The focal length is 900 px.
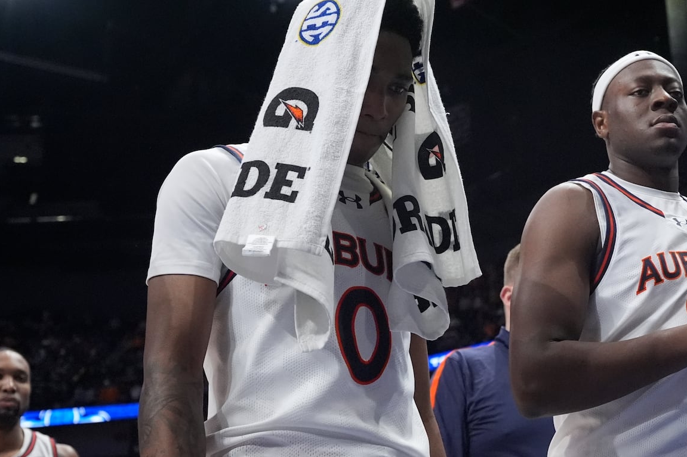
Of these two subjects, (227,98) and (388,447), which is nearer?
(388,447)

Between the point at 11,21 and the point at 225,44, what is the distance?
4.32 meters

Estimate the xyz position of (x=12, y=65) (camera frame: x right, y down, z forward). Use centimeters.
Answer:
(-716, -353, 1979)

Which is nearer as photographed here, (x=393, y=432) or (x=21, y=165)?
(x=393, y=432)

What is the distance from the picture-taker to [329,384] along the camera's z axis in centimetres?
146

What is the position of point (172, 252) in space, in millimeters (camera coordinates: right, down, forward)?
(-279, 40, 1480)

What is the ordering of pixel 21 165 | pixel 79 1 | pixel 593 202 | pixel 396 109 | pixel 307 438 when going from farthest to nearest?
pixel 21 165 > pixel 79 1 > pixel 593 202 > pixel 396 109 > pixel 307 438

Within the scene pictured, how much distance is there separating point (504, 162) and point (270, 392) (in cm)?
1957

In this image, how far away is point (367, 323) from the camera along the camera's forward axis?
1.59 m

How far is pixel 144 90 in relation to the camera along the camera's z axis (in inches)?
822

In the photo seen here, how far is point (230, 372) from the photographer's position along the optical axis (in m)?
1.50

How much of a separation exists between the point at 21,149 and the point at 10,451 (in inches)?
717

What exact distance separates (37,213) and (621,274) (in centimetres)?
2277

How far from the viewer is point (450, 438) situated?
3211mm

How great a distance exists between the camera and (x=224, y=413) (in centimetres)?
148

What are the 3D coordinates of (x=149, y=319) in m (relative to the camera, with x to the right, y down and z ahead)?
(-0.31, 0.14, 1.43)

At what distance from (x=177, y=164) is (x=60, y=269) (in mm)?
23168

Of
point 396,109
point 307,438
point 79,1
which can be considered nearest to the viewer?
point 307,438

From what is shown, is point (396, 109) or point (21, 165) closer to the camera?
point (396, 109)

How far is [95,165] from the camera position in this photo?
22939mm

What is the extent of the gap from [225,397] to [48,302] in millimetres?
22999

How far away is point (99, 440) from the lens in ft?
66.2

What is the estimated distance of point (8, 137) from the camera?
863 inches
